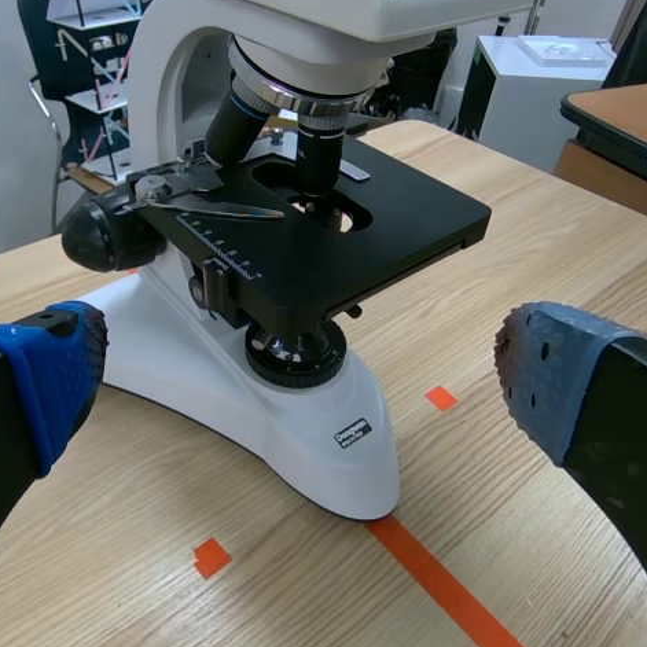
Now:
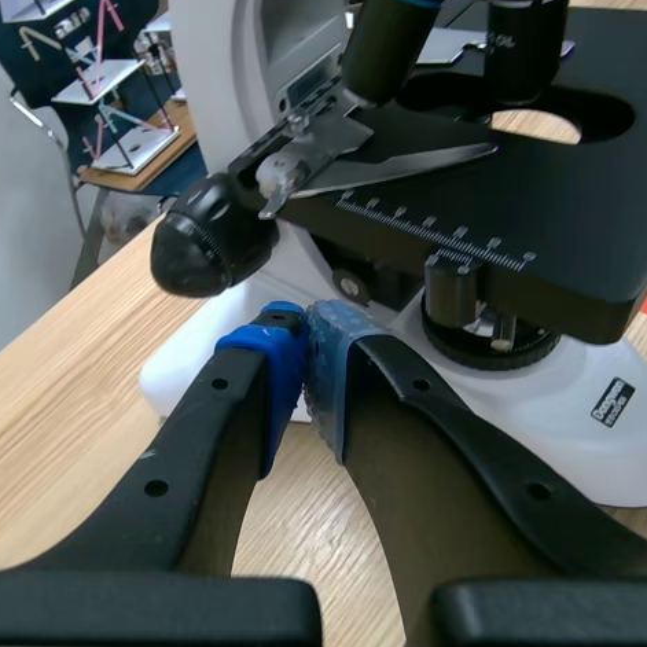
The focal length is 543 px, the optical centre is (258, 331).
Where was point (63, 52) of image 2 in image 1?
[89, 62]
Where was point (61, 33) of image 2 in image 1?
[98, 46]
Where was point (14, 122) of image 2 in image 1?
[24, 107]
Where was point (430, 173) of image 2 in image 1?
[238, 218]
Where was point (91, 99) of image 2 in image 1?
[99, 109]
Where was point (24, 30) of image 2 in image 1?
[61, 32]
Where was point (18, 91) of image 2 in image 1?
[38, 80]
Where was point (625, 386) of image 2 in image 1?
[366, 426]
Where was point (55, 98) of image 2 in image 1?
[69, 97]
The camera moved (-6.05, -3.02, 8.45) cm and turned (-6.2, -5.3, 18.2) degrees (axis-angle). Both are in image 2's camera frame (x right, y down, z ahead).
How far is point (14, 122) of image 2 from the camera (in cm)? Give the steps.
Match in image 1: (24, 107)
Lens distortion: small
Without the rotation = (24, 107) rotated by (6.2, 5.3, -18.2) degrees = (5, 125)
Shift in x = 5 - 14 = -9 px, too small to triangulate
Depth by eye ~ 127.6 cm
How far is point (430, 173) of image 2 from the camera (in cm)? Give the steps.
Match in image 1: (238, 218)
Lens distortion: small
Without the rotation = (238, 218) rotated by (6.2, 5.3, -18.2) degrees = (243, 161)
Shift in x = 243 - 430 = -187 px
Pixels from centre = 243 - 258 = -15 px
Depth = (focal length * move right - pixels from centre * move ahead) / shift = (543 * (-6.05) - (-15) * 8.45) / (-187) = (-3285.15 - (-126.75)) / (-187) = -3158.4 / (-187) = 16.9 cm
